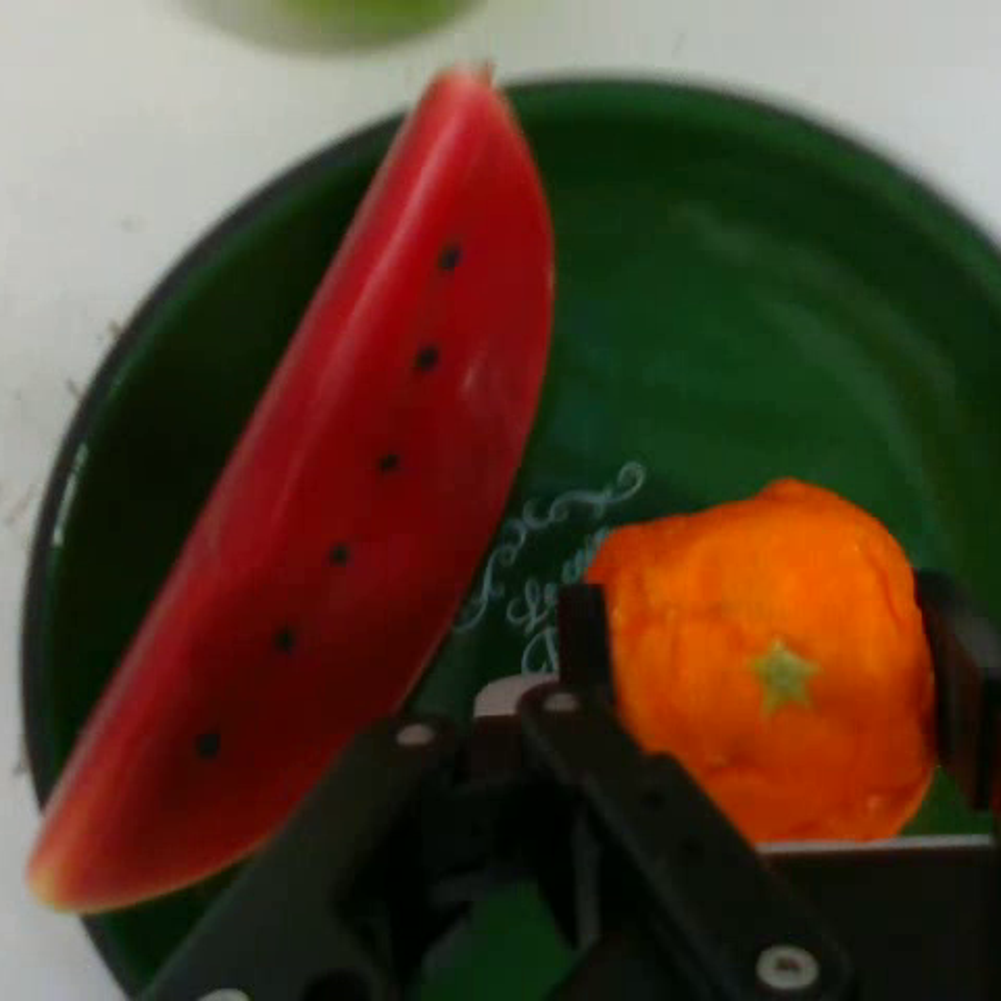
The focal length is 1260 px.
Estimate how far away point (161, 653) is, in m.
0.200
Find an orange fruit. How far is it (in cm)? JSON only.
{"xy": [774, 657], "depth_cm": 17.0}
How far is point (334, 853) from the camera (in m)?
0.117
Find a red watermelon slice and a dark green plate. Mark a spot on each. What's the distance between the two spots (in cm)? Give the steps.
Red watermelon slice: pixel (328, 543), depth: about 21.2 cm
Dark green plate: pixel (826, 274), depth: about 25.5 cm
Offset in the image plane: about 10.7 cm
Depth offset = 25.5 - 21.2 = 4.3 cm
Straight-line distance = sqrt(offset in the image plane^2 + depth offset^2) = sqrt(10.7^2 + 4.3^2) = 11.5 cm
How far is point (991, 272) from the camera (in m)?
0.239
